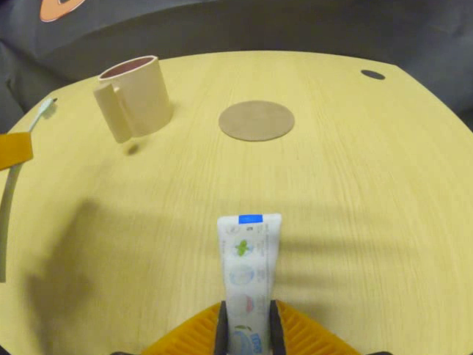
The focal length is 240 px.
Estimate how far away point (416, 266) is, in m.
0.156
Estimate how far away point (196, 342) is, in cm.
9.1
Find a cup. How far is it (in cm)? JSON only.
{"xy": [135, 96], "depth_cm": 21.3}
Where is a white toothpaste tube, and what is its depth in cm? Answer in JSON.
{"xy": [248, 261], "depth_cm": 13.2}
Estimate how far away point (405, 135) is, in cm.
25.5
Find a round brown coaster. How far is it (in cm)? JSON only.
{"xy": [256, 120], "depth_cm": 26.8}
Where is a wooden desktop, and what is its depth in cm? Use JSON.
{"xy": [406, 224], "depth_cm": 17.9}
